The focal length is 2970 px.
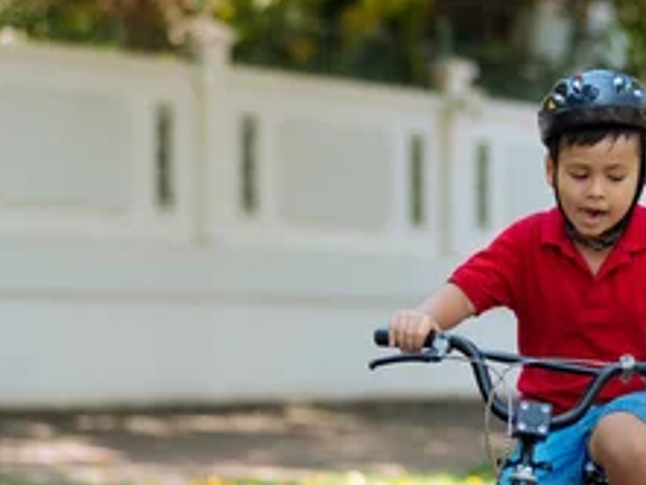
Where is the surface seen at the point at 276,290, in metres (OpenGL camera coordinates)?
(-0.33, -0.34, -21.04)

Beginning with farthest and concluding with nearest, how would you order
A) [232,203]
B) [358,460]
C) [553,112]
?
[232,203] → [358,460] → [553,112]

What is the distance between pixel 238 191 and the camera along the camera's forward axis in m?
20.9

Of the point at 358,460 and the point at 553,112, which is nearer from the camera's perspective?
the point at 553,112

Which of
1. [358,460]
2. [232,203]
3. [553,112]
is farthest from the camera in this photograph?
[232,203]

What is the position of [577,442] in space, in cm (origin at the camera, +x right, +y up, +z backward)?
(54, -42, -629)

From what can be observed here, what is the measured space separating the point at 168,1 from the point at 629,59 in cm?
755

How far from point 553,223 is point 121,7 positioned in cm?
1434

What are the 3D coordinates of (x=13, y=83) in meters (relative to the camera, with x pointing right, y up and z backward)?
(-1.92, 0.99, -18.75)

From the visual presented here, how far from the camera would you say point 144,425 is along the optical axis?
1825cm

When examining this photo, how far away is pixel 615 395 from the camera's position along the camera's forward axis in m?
6.30

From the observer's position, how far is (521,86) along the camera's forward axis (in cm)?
2515

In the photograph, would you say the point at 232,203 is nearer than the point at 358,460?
No

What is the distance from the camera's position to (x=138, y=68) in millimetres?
19973

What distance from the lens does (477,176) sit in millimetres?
23842

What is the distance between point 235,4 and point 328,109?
103cm

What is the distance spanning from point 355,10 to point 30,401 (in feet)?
20.7

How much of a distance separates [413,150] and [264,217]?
2.28 m

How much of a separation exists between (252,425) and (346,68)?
174 inches

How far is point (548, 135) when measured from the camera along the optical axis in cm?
624

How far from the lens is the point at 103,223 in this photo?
1952 cm

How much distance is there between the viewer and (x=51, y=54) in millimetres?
19053
